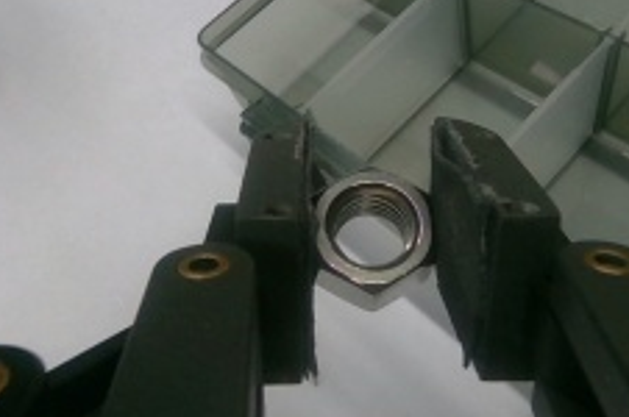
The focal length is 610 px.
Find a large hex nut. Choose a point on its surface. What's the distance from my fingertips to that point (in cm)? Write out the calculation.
Where the fingertips would meet: at (375, 221), depth: about 11.2 cm
Large hex nut: at (371, 193), depth: about 10.0 cm
Ahead = object depth - fingertip depth = 10.0 - 11.2 = -1.2 cm
Right of the fingertips: about -0.2 cm
Down from the fingertips: about -0.5 cm
Total distance = sqrt(ahead^2 + right^2 + down^2) = sqrt((-1.2)^2 + (-0.2)^2 + (-0.5)^2) = 1.3 cm
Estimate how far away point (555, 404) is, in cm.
7.4
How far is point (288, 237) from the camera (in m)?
0.077
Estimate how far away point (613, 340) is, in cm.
6.0
